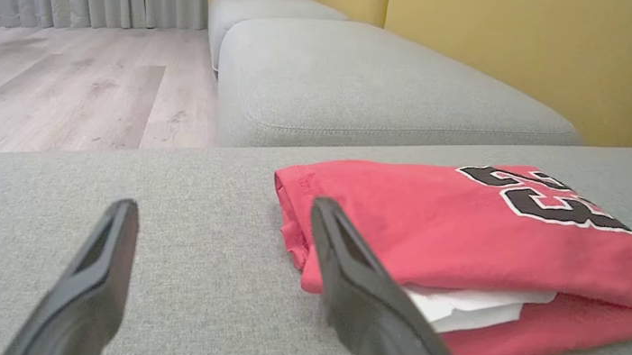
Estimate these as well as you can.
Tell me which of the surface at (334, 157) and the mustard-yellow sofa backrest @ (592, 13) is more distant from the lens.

The mustard-yellow sofa backrest @ (592, 13)

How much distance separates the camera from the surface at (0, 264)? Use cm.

24.3 cm

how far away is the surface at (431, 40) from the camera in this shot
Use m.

1.364 m

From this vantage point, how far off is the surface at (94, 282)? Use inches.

2.7 in

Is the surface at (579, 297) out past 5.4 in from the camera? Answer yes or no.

Yes

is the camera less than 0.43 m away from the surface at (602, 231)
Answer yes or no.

Yes

